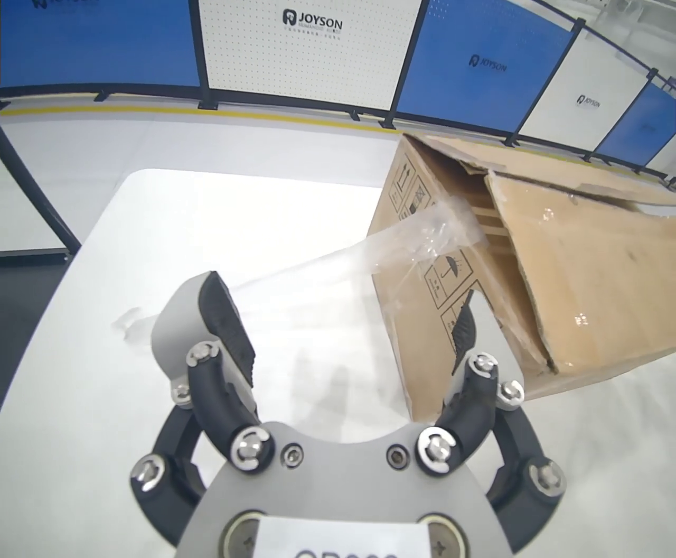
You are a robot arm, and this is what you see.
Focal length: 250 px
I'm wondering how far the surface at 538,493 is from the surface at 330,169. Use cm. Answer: about 174.1 centimetres
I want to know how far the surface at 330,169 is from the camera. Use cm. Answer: about 162.1 centimetres
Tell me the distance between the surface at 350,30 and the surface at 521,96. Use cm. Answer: about 172.7 centimetres
